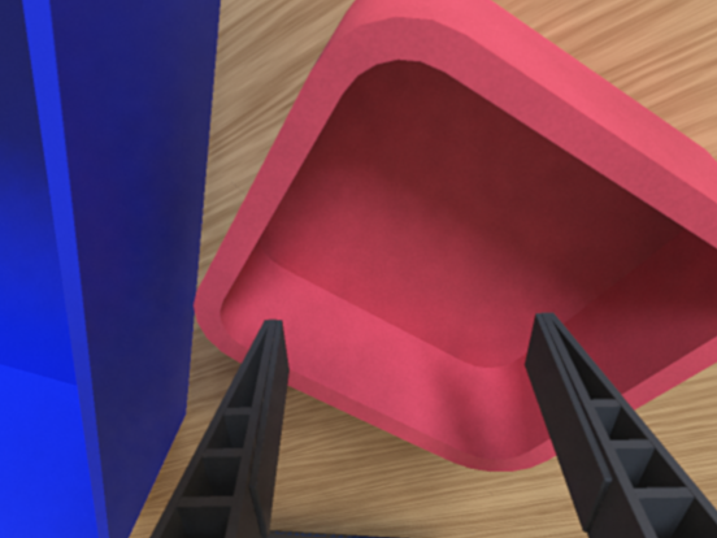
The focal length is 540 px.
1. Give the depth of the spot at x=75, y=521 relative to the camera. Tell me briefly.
About 19.0 cm from the camera.
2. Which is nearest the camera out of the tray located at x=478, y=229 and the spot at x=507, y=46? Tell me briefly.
Looks like the spot at x=507, y=46.
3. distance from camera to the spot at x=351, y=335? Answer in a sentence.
It's about 16.4 cm away.
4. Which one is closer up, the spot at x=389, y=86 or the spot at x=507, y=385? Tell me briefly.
The spot at x=389, y=86, by the look of it.
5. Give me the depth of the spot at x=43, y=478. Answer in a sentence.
Its depth is about 19.7 cm.
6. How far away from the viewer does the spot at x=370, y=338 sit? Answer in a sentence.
The camera is 16.8 cm from the spot at x=370, y=338.
